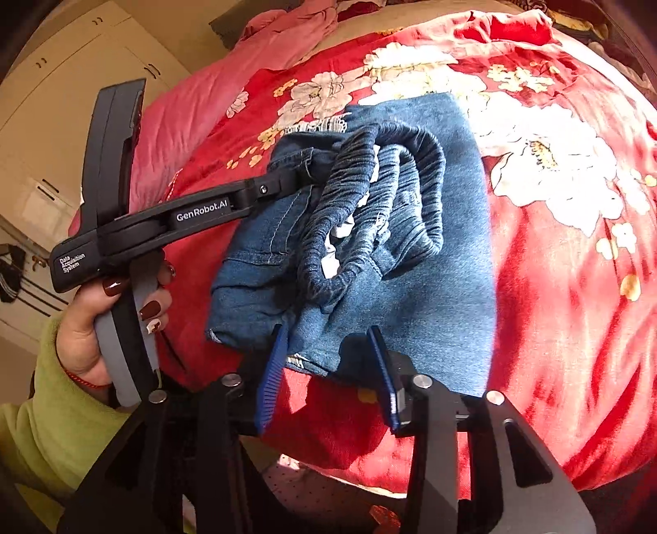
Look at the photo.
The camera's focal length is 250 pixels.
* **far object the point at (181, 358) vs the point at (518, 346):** point at (181, 358)
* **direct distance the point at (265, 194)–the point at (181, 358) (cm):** 19.1
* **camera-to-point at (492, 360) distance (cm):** 9.8
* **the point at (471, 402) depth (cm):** 6.7
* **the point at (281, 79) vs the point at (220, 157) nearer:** point at (220, 157)
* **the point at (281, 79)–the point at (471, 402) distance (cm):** 68.2
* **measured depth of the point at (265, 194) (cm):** 14.8
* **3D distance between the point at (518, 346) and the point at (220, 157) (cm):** 47.1
